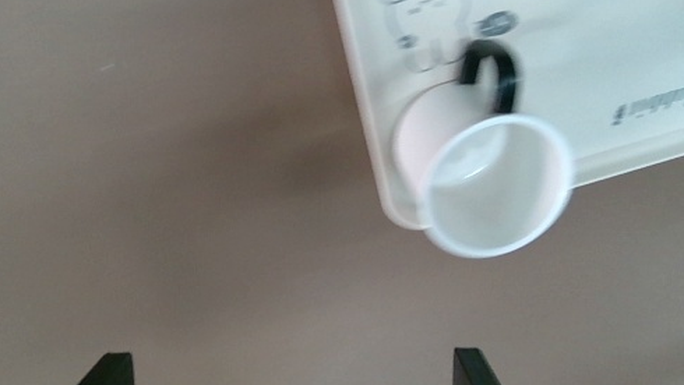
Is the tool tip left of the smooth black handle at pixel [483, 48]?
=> Yes.
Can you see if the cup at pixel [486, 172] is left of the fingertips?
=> No.
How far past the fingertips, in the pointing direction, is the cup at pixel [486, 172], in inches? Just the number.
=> 9.9
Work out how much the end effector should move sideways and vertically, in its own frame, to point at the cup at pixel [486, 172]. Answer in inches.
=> 5.1 right, 1.2 up
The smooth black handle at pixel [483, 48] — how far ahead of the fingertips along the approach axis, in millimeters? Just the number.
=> 175
